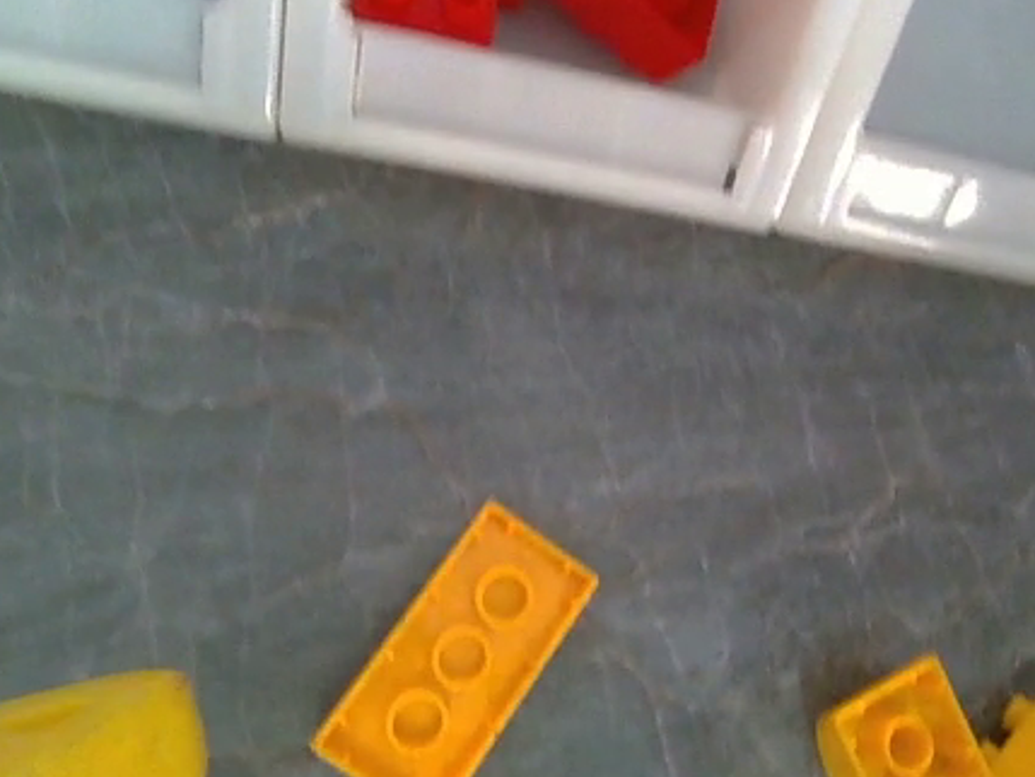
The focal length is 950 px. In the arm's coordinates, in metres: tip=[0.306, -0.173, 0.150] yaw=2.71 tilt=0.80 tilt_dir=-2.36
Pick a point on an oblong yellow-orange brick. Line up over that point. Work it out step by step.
Oblong yellow-orange brick: pixel (457, 667)
Going straight down, the gripper lands at: (472, 676)
Gap right in the image ≈ -0.003 m
Gap up in the image ≈ 0.002 m
Image right, in the arm's axes = (cos(yaw), sin(yaw)) = (cos(2.71), sin(2.71)) = (-0.908, 0.418)
Image up, in the arm's axes = (-sin(yaw), cos(yaw)) = (-0.418, -0.908)
Move = gap right * image right + gap up * image up = -0.003 * (-0.908, 0.418) + 0.002 * (-0.418, -0.908) = (0.002, -0.003) m
New position = tip + move = (0.306, -0.173) + (0.002, -0.003) = (0.308, -0.176) m
Distance to move = sqrt(0.002^2 + (-0.003)^2) = 0.004 m
Lined up before moving (within 0.02 m)? 0.004 < 0.02, so yes
